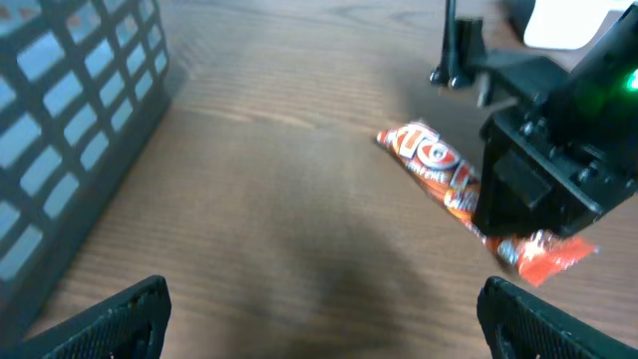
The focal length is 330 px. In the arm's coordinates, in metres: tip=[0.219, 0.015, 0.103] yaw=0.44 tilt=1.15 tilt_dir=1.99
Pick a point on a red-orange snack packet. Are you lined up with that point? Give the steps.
Red-orange snack packet: pixel (541, 253)
Going straight down, the gripper lands: below the image
Offset right in the image ≈ 0.148 m
Offset up in the image ≈ 0.062 m
Image right, in the arm's axes = (cos(yaw), sin(yaw)) = (cos(0.44), sin(0.44)) = (0.905, 0.426)
Image up, in the arm's axes = (-sin(yaw), cos(yaw)) = (-0.426, 0.905)
Move = offset right × image right + offset up × image up = 0.148 × (0.905, 0.426) + 0.062 × (-0.426, 0.905) = (0.108, 0.119) m
Goal = tip + move = (0.219, 0.015) + (0.108, 0.119) = (0.327, 0.134) m
Length of the move = √(0.108² + 0.119²) = 0.161 m
Lined up (within 0.02 m)? 0.161 ≥ 0.02, so no
